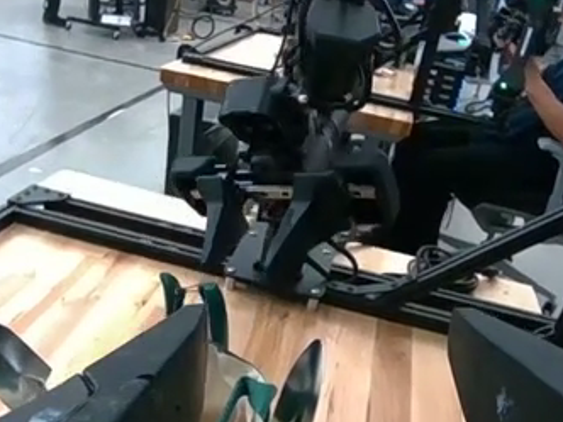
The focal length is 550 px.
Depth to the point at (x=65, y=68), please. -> about 4.110 m
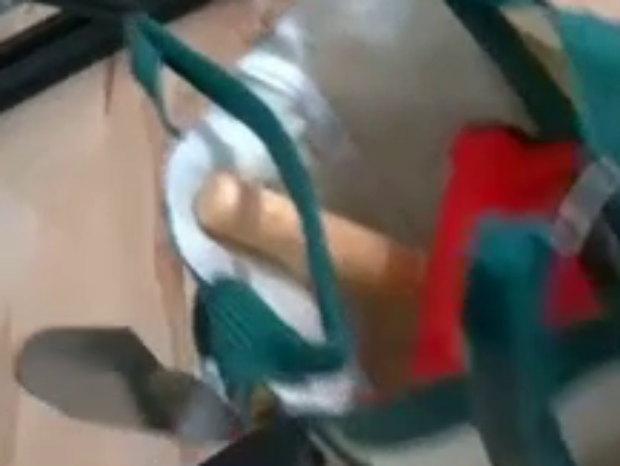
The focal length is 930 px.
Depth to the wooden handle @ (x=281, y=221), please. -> about 0.248 m
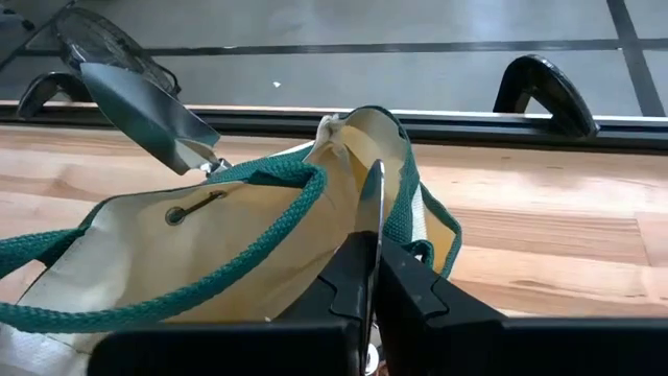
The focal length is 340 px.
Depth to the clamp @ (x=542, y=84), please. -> about 0.283 m
